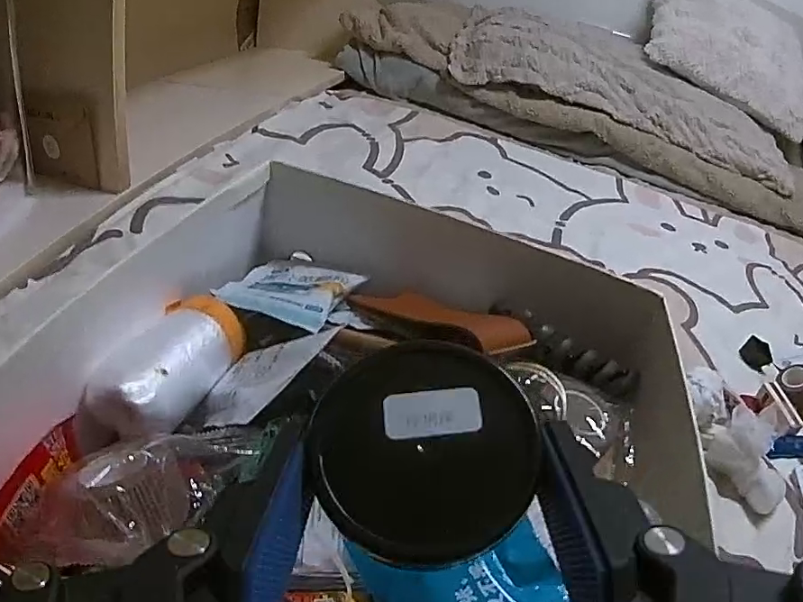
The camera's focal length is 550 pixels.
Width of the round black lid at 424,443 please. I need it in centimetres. 4.7cm.
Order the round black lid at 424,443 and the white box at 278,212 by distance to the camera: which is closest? The round black lid.
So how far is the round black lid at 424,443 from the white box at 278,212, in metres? 0.271m.
